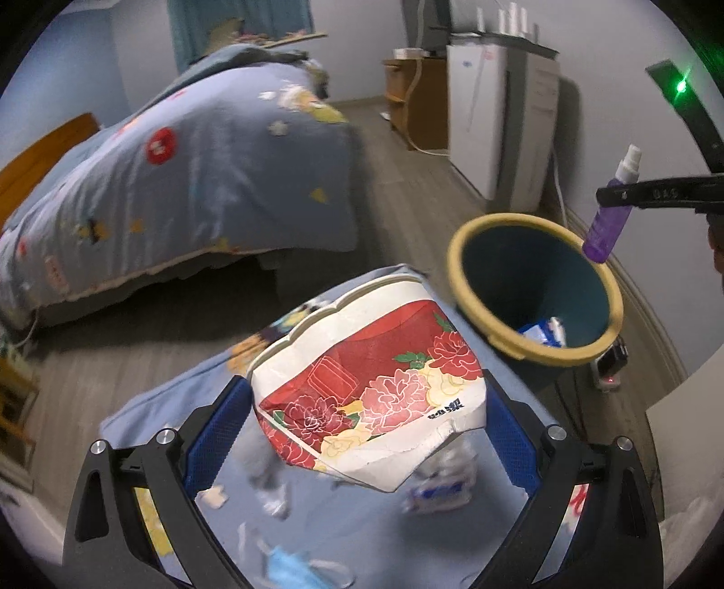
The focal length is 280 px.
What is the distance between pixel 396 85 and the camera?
3.745 feet

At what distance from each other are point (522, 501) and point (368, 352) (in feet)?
0.713

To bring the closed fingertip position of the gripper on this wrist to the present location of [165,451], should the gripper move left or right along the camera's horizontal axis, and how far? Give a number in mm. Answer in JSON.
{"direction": "left", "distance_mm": 55}

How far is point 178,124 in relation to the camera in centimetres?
35.6

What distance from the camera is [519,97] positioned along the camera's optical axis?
0.529 metres

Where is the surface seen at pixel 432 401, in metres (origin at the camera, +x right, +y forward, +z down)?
(0.025, 0.093, 0.037)

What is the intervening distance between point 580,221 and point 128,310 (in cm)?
155.6

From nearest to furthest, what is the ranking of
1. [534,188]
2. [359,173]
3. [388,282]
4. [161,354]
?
[388,282], [161,354], [534,188], [359,173]

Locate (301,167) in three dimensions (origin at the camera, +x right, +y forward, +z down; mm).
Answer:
(-100, 417, -216)

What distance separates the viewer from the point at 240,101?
14.24 inches

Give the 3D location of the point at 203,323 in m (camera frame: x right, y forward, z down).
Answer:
(-0.421, 0.655, 0.065)

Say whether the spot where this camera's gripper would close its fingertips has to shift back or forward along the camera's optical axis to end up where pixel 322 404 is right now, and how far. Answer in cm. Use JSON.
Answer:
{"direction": "back", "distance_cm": 3.2}

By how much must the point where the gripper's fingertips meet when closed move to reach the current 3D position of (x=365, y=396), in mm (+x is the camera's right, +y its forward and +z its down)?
(2, -32, 1)

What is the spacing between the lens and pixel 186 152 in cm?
38.3

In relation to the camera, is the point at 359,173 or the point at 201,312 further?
the point at 359,173

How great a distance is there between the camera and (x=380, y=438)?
88mm

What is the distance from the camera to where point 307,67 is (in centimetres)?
67.7

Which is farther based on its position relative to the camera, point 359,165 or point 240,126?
point 359,165

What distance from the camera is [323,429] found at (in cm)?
9.3

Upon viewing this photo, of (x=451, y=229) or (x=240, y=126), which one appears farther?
(x=451, y=229)

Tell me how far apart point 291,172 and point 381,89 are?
275.1cm

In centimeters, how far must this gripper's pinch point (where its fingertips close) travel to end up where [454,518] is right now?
17.8

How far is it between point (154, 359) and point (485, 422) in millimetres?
797

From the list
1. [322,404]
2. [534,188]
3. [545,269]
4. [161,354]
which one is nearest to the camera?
[322,404]

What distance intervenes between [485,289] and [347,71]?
2842 millimetres

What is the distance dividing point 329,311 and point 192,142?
1.588ft

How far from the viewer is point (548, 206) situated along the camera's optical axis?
0.805 meters
